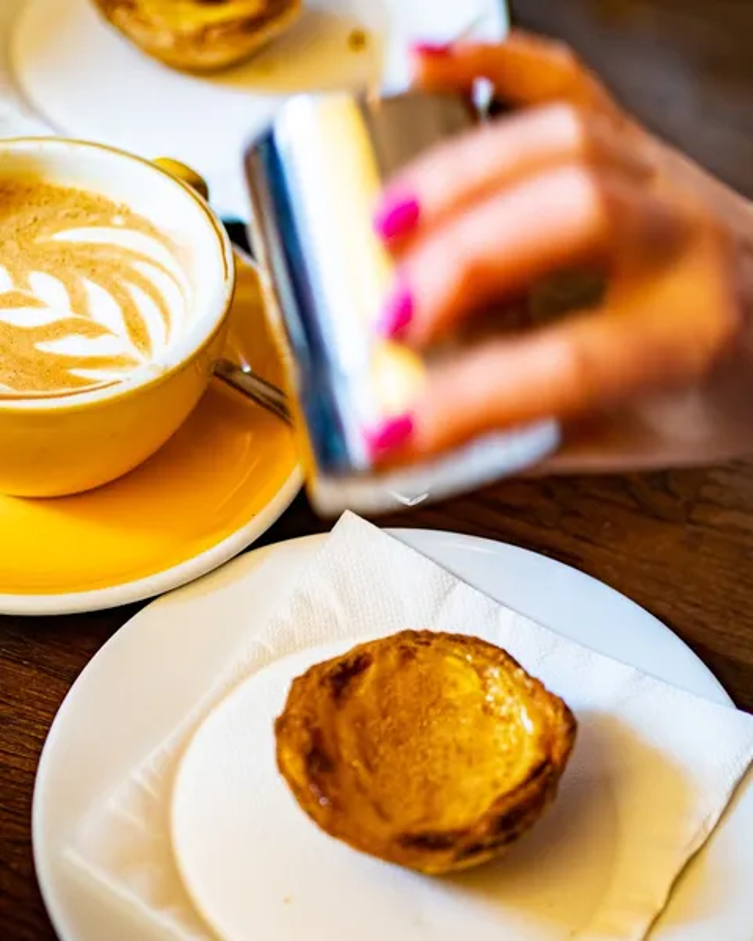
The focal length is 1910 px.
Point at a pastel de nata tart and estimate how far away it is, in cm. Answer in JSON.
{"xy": [422, 750], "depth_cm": 50.4}
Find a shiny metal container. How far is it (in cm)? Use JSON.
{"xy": [350, 292], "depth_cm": 39.2}
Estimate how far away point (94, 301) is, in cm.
60.2
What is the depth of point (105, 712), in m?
0.517
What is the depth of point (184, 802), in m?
0.500
